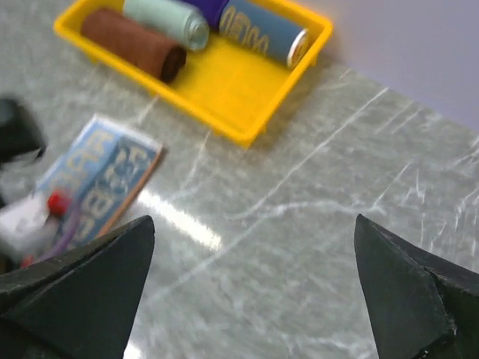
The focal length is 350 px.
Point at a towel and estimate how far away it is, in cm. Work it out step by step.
Pixel: (154, 53)
Endpoints: (85, 18), (181, 67)
Span in the image = sqrt((181 - 85)^2 + (67 - 18)^2) = 108 px
True span: about 16.3 cm
Depth = focal length * true span / span in the image = 350 * 16.3 / 108 = 52.8 cm
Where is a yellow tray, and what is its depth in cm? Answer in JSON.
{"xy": [228, 87], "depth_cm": 55.4}
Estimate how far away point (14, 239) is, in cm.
33.5
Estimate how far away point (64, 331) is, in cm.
8.4
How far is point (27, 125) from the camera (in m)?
0.36
